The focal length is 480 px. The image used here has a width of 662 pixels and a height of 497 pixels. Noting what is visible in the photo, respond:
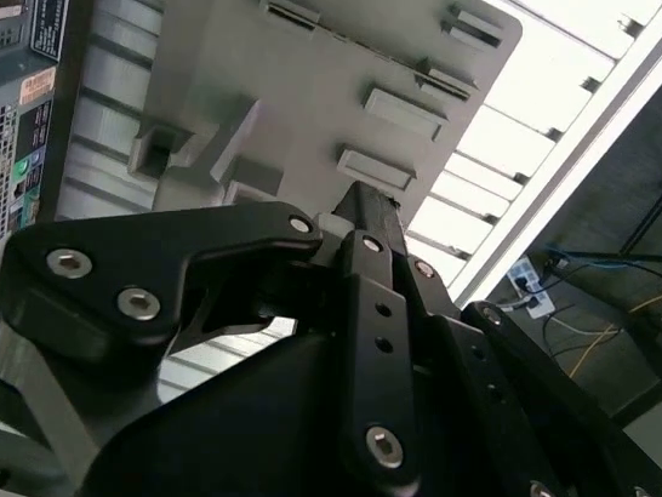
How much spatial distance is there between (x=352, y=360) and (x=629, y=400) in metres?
1.954

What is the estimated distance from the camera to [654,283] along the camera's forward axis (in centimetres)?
135.7

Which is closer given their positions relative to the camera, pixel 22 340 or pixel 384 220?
pixel 22 340

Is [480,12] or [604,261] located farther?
[604,261]

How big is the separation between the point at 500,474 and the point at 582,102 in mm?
331

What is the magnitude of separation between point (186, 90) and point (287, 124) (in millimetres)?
74

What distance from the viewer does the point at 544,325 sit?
1498 millimetres

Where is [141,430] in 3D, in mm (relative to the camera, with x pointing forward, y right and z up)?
(61, -24, -23)

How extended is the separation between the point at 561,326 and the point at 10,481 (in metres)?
2.247

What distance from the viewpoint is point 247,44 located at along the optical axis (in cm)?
31.3

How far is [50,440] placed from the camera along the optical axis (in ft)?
0.240

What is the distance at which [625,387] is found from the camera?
1.620 m

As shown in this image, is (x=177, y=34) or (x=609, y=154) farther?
(x=609, y=154)

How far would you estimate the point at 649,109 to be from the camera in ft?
3.707

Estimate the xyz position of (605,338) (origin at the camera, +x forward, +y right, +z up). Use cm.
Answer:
(150.1, 86.4, -28.4)

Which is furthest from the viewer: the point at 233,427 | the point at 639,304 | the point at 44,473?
the point at 44,473

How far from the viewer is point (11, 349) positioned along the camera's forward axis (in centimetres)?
7.7

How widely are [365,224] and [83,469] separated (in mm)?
96

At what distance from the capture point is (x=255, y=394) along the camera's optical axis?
0.243ft

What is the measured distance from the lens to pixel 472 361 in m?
0.093

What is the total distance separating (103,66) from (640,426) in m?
1.917

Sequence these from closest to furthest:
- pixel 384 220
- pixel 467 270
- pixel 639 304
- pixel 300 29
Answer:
pixel 384 220
pixel 300 29
pixel 467 270
pixel 639 304

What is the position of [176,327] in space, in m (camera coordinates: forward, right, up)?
(0.075, -0.024, -0.012)
